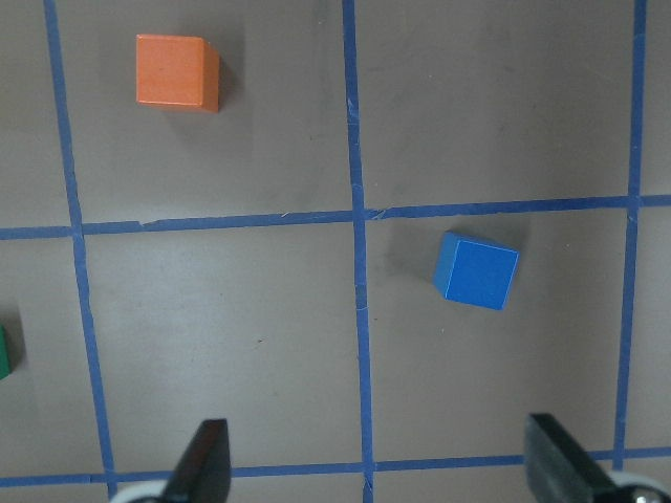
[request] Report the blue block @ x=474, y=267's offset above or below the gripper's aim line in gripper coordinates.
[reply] The up/down offset of the blue block @ x=474, y=267 from the tool axis, in the end effector's frame, is 2.1 centimeters up.
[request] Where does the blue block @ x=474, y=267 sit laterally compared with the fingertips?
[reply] Centering the tool tip on the blue block @ x=474, y=267 calls for a sideways translation of 9.3 centimeters to the right.
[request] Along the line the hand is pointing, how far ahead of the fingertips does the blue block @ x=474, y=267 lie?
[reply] Counting only the direction the gripper points, the blue block @ x=474, y=267 is ahead of the jaw tips by 22.2 centimeters.
